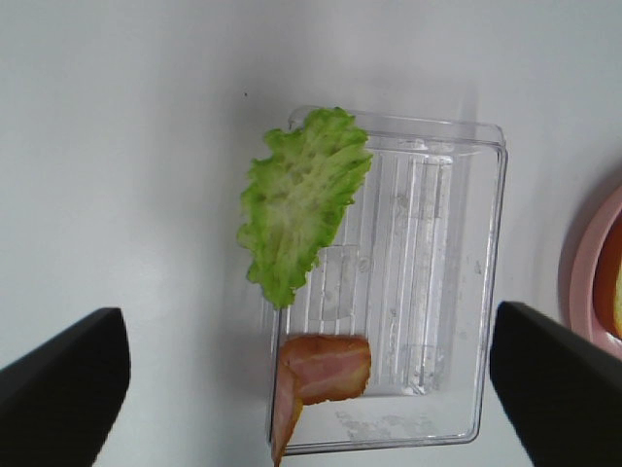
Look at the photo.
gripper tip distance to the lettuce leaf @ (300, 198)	0.148 m
